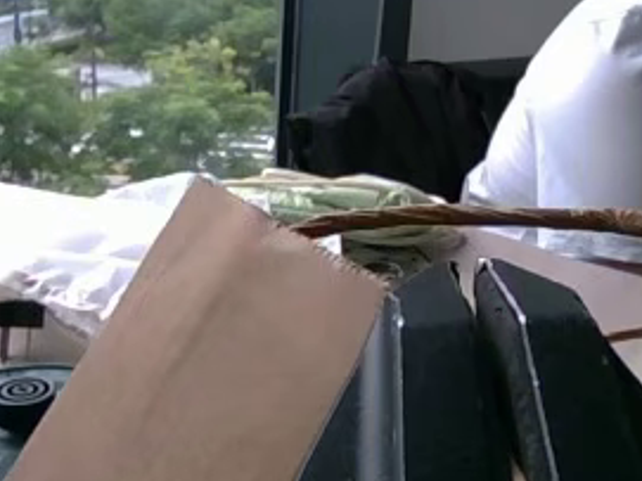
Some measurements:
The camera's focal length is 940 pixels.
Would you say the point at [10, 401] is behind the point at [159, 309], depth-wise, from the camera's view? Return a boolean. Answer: true
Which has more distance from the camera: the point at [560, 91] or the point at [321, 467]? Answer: the point at [560, 91]
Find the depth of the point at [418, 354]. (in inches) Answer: roughly 2.8 inches
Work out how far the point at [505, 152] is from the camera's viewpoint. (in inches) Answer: roughly 34.8 inches
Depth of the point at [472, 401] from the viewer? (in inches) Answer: roughly 2.6 inches
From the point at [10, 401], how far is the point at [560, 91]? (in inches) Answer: roughly 22.7 inches
